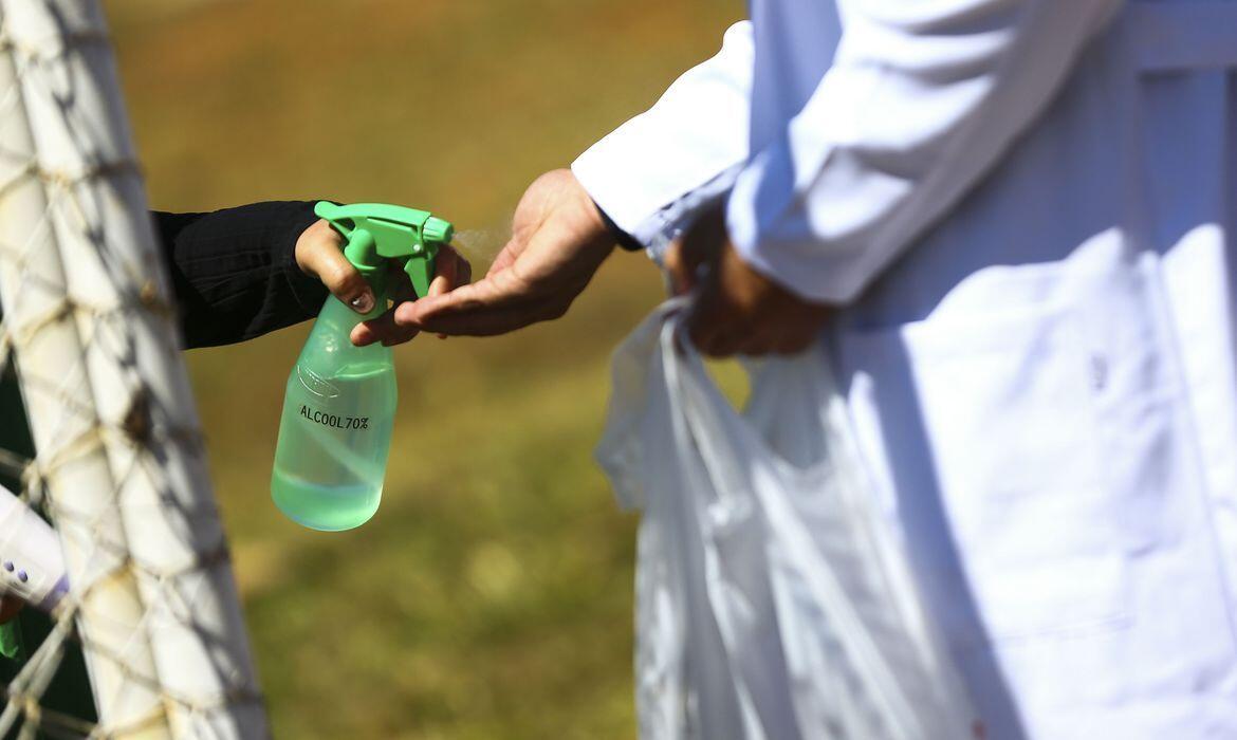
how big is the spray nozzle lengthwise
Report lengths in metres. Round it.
0.1 meters.
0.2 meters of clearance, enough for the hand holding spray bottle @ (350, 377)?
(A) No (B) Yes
B
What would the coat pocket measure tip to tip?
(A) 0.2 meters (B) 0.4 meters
A
